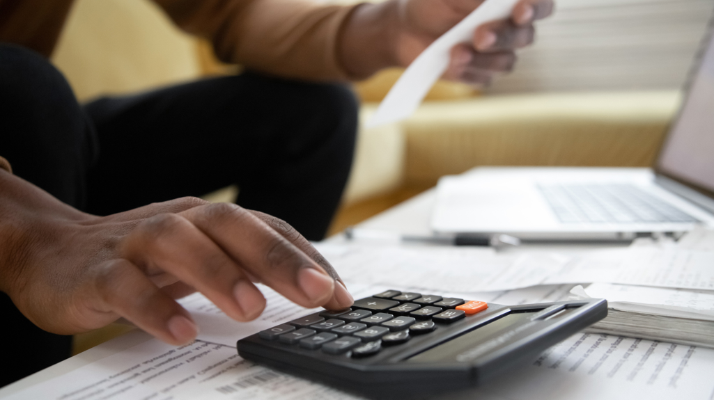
Operator: Find the real distance, not the image one, between the laptop keyboard seen at (609,204) and the pen seen at (430,239). I need it in inches. Answer in JSON.
Robot: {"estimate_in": 6.7}
Operator: Depth ordering question: the laptop keyboard in front of pixel (207,120) relative to the camera? Answer in JSON.
Robot: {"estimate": true}
Operator: Report the depth value at the pen. I need it in inches. Answer in JSON.
Robot: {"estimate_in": 24.1}
Operator: How far back from the lens is the calculator keypad in inches? Answer in JSON.
Robot: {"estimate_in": 13.2}
Operator: How far back from the lens is the calculator seen at (417,341) in inches? Answer in JSON.
Robot: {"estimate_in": 12.3}
Operator: Is it the case that pixel (32,228) is closer to the camera than pixel (169,110)? Answer in JSON.
Robot: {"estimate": true}
